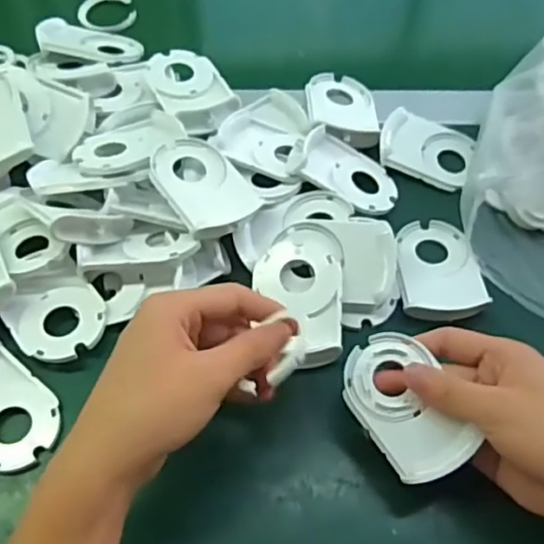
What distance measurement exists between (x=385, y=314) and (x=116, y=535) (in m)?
0.223

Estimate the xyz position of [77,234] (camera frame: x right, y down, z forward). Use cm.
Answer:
(-12.6, -2.4, 42.5)

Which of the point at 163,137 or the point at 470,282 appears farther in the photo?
the point at 163,137

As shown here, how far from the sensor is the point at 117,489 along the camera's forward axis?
0.935ft

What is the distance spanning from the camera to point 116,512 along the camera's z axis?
288mm

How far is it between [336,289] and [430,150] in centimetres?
16.5

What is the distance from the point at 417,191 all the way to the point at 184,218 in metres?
0.182

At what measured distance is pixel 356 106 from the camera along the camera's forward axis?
1.791 feet

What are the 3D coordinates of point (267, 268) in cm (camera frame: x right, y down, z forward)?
(-0.3, -0.1, 42.5)

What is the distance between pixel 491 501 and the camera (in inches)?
14.00

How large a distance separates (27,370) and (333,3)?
2393 mm

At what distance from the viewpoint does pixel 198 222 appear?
0.428 meters

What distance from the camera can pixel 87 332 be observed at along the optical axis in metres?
0.413

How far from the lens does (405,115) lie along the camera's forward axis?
52.1 centimetres

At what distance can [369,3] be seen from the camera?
2456 millimetres

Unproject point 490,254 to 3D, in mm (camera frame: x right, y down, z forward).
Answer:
(156, -12, 452)

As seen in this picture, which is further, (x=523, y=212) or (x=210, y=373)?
(x=523, y=212)

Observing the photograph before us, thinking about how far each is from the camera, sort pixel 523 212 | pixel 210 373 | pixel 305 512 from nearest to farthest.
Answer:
pixel 210 373 < pixel 305 512 < pixel 523 212

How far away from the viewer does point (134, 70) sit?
0.551m

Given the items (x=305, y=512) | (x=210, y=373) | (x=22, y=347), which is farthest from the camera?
(x=22, y=347)

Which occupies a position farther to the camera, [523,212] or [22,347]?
[523,212]

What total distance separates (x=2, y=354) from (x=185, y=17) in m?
2.042

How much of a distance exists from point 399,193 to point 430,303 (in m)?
0.103
